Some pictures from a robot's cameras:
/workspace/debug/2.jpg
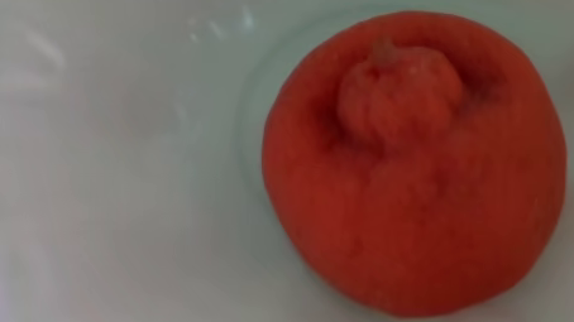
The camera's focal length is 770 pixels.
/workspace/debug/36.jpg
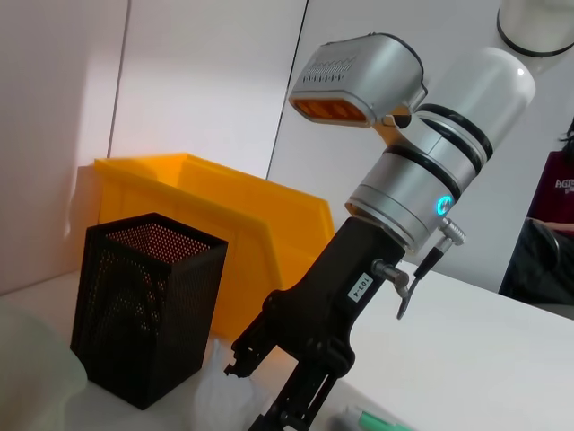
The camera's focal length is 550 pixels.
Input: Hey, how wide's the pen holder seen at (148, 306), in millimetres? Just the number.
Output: 98
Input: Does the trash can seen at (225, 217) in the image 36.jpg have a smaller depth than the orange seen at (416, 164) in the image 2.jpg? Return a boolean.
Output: False
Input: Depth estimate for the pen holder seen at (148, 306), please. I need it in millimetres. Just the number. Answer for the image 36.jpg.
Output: 356
